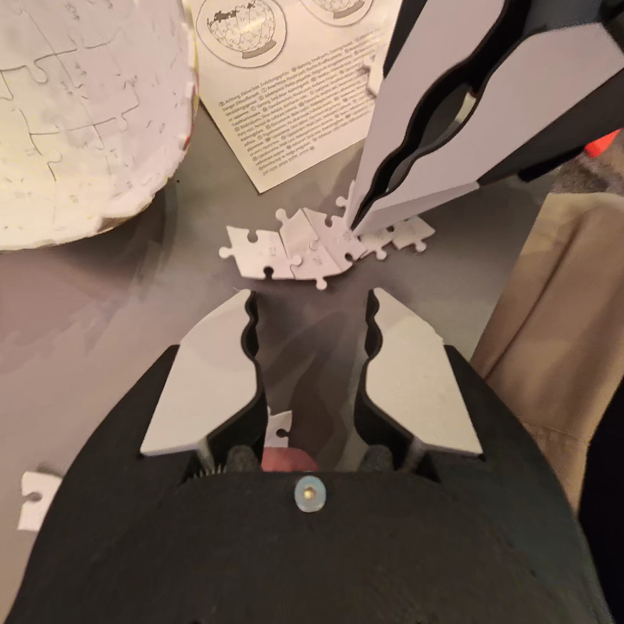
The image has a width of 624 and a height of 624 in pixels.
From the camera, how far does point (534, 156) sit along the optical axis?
3.43 inches

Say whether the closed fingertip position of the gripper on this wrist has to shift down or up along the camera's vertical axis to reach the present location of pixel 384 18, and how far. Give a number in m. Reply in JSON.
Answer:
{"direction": "up", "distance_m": 0.176}

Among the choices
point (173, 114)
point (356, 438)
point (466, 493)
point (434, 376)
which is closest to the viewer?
point (466, 493)

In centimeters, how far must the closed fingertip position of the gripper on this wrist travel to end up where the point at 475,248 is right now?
11.4

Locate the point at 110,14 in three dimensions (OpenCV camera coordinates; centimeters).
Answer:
(-8.7, -12.9, 11.3)

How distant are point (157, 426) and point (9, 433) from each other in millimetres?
127

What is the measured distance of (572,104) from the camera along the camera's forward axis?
78 millimetres

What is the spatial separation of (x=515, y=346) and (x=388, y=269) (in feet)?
0.420

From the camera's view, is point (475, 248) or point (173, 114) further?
point (475, 248)

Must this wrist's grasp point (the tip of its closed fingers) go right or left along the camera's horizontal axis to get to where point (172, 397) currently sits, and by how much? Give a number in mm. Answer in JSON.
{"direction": "left", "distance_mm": 38}

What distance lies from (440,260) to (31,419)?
237mm

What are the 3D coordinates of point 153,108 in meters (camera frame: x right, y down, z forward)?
(-0.077, -0.099, 0.127)

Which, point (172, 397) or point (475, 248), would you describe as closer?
point (172, 397)

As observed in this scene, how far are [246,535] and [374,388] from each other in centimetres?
4.4

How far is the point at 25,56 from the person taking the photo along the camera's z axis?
4.70 inches

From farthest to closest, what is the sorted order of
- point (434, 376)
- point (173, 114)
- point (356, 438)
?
point (356, 438) → point (173, 114) → point (434, 376)

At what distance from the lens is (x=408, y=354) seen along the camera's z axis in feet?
0.281

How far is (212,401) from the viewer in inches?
2.78

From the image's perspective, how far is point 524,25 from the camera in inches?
3.54

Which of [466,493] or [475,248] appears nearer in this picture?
[466,493]

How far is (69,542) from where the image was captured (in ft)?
0.152

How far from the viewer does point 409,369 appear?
8.0 cm

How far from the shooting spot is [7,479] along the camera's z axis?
0.408 feet

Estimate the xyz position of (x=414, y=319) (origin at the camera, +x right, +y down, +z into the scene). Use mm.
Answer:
(40, 3, 102)

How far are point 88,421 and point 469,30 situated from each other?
22.4 centimetres

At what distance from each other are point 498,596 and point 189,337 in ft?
0.313

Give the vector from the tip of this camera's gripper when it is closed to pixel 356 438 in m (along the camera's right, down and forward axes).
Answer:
(0.025, 0.084, 0.009)
